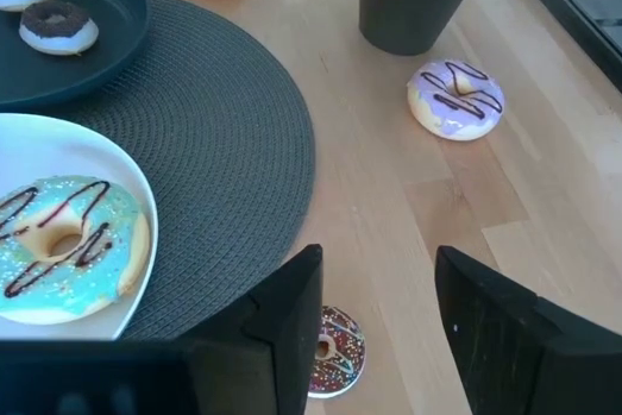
[request] Which way should I push the tiny brown sprinkled donut @ x=338, y=346 to get it closer to the purple-iced donut @ x=457, y=96: right or left, from the camera's view?
[reply] right
[request] If a loop walks image rows from top to bottom, which of the purple-iced donut @ x=457, y=96 or the tiny brown sprinkled donut @ x=338, y=346 does it hit last?
[reply] the tiny brown sprinkled donut
[request] Suppose a radar at the camera lens pinged once. Would the echo off the tiny brown sprinkled donut @ x=338, y=346 arrive before the echo off the purple-iced donut @ x=457, y=96?
[reply] yes
[request] If you walked around to the far side and faced the camera, would the tiny brown sprinkled donut @ x=338, y=346 be on your right or left relative to the purple-iced donut @ x=457, y=96?
[reply] right
